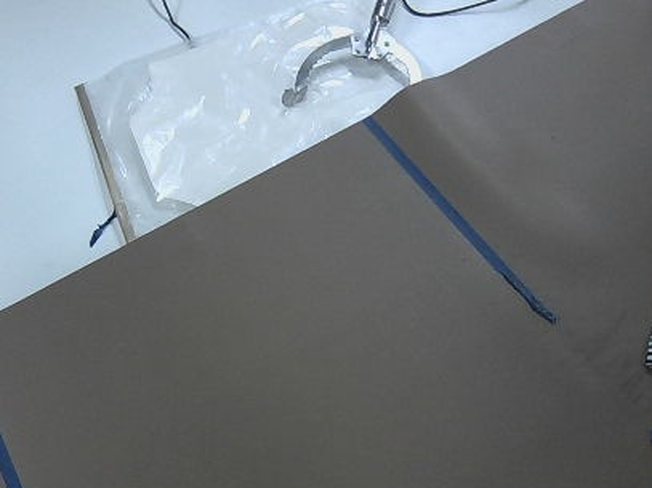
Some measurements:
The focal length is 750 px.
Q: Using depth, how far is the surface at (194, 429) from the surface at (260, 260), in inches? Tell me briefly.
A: Close to 6.0 in.
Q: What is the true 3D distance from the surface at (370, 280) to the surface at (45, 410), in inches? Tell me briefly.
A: ~10.7 in
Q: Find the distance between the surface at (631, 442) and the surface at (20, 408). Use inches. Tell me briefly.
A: 17.8 in
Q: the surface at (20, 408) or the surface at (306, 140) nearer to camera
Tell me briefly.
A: The surface at (20, 408), it seems.
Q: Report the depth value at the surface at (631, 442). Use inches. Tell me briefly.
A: Roughly 20.3 in.
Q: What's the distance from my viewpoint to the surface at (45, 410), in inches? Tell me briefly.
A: That's 22.0 in.
